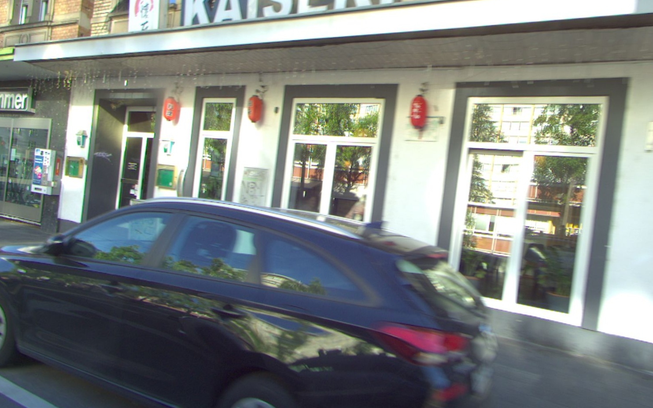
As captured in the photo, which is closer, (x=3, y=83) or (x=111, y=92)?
(x=111, y=92)

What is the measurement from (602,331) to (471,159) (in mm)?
2736

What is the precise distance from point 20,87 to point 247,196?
818 centimetres

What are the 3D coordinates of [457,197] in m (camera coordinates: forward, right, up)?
(6.12, 1.89, 0.08)

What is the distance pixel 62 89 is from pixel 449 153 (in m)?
9.74

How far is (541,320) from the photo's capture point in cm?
543

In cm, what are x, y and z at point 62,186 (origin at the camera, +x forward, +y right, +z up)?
(1097, -634, 39)

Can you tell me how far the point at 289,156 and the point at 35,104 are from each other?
802 cm

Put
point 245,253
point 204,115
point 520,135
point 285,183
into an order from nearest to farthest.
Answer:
point 245,253 → point 285,183 → point 204,115 → point 520,135

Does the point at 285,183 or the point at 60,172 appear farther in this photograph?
the point at 60,172

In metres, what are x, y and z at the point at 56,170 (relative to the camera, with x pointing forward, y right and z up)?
(10.82, -6.38, 0.75)

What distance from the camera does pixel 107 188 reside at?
10831 millimetres

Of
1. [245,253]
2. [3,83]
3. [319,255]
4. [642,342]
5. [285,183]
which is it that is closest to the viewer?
[319,255]

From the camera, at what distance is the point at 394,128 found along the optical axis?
21.9ft

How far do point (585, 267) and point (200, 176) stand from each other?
6817mm

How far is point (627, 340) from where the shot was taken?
16.2ft

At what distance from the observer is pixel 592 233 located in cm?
521

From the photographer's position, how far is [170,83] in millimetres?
9306

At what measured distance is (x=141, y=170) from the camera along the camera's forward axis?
10597 mm

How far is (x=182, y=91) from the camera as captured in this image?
9.13 metres

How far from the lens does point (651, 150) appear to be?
494 cm

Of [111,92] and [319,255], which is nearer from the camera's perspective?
[319,255]

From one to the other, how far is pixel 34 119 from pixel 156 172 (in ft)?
16.2
